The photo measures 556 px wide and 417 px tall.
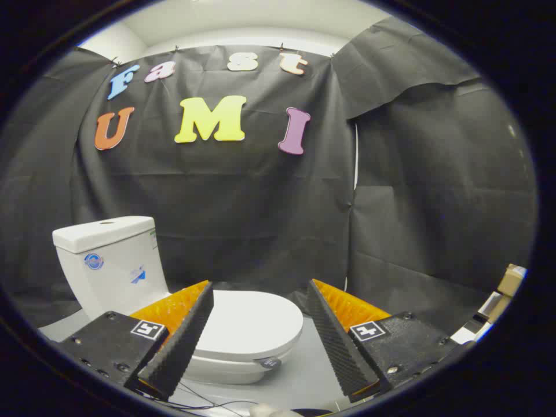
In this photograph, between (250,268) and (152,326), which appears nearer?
(152,326)

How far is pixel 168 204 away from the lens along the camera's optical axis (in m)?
0.757

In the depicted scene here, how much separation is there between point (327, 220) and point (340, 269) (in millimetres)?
288

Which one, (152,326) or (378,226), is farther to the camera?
(378,226)

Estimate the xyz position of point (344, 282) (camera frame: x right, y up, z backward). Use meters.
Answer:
(0.341, -0.423, -0.831)

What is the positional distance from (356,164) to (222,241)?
76.5 centimetres

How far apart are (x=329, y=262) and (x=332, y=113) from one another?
85.4 cm

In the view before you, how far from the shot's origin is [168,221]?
77.0 cm

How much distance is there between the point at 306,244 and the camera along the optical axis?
3.009ft

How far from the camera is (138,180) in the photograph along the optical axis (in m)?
0.681

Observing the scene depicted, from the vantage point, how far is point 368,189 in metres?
0.724

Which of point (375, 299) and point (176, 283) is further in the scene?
point (176, 283)

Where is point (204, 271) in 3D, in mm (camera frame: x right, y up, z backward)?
(-386, -386, -890)

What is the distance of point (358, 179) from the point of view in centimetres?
77.9

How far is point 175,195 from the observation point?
761 millimetres

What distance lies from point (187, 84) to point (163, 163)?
48.0cm

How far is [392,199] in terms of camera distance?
60.8 centimetres

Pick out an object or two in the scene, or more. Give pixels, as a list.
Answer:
- lid (251, 325)
- tank (112, 263)
